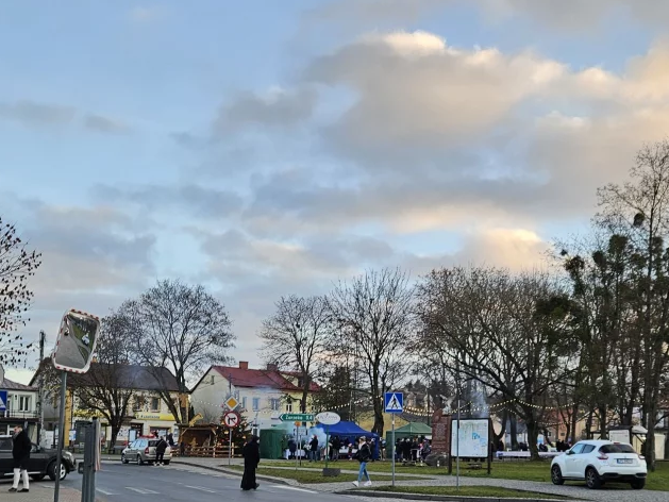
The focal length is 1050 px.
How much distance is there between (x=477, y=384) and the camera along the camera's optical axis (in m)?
64.2

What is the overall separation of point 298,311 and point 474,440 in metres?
41.2

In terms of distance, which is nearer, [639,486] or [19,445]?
[19,445]

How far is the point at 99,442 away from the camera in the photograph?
13553 millimetres

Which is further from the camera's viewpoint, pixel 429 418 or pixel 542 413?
pixel 429 418

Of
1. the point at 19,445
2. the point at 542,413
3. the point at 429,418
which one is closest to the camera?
the point at 19,445

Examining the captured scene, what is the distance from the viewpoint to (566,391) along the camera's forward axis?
5689 centimetres

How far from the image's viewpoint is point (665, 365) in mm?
47028

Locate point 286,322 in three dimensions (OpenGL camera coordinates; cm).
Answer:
(-344, -518, -7586)

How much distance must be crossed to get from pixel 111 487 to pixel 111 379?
48950 millimetres

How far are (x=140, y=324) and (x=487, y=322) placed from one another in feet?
99.3

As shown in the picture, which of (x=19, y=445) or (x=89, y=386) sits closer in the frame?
(x=19, y=445)

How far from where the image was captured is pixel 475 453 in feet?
116

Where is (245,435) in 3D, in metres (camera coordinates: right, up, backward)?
(-4.95, -10.24, -58.25)

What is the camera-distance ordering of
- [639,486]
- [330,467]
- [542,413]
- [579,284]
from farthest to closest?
1. [542,413]
2. [579,284]
3. [330,467]
4. [639,486]

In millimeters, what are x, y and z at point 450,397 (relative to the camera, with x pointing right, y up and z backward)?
(7965, -10050, -72096)

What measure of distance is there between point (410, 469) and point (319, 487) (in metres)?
12.2

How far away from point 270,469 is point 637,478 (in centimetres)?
1506

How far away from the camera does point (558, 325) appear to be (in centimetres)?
5111

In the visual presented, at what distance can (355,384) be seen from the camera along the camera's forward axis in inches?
2798

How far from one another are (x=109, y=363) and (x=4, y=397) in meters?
48.2

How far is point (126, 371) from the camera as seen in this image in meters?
79.5

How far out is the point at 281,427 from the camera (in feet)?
231
